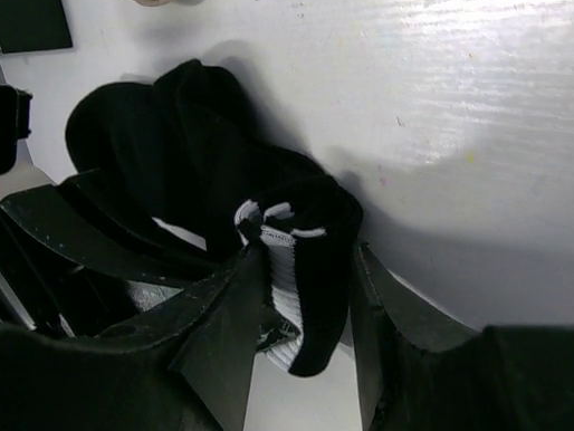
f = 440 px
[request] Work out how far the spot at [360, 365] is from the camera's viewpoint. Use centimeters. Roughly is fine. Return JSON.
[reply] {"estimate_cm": 10}
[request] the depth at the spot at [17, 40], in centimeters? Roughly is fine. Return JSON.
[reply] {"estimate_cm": 30}
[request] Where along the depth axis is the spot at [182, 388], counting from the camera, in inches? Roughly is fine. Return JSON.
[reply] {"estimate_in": 3}
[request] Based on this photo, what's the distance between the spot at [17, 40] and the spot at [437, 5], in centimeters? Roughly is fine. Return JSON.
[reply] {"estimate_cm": 30}
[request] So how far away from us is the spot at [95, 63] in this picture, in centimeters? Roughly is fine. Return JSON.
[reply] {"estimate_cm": 30}
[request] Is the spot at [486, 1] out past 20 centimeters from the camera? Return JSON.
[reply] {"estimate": false}
